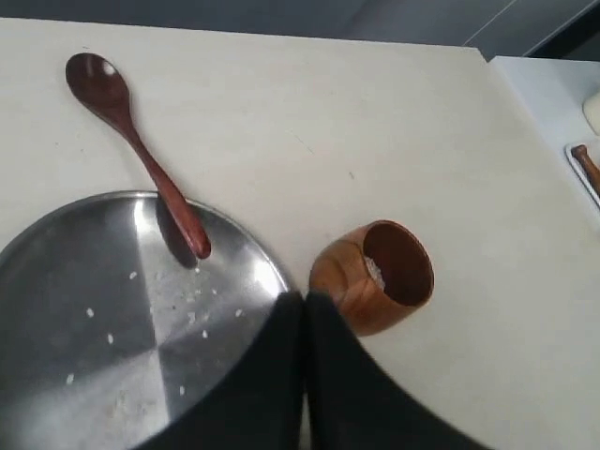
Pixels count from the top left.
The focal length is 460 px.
Operator: What's the camera's distance to the point at <552, 253>?
Robot: ~23.8 inches
Operator: Estimate the extra distance from the camera to the point at <560, 347> compared with the point at <407, 361>.
Robot: ~4.9 inches
Operator: How far is the point at <317, 327> from me, looking through this camera?
Robot: ~3.7 inches
Operator: Please determine how far apart the point at <407, 361> and the point at <90, 279> are.
Robot: ~10.0 inches
Operator: Which is nearer to the camera, would you say: the point at <308, 358> or the point at <117, 179>?
Robot: the point at <308, 358>
Operator: Judging from the image, how far is the point at <560, 347> from the point at <552, 253>?
Robot: ~5.4 inches
Operator: Judging from the image, how far is the point at <117, 179> from the point at <317, 327>?
Robot: ~10.5 inches
Operator: If I'm looking through this camera, how far away is the point at <90, 279>?
Robot: ~11.0 inches
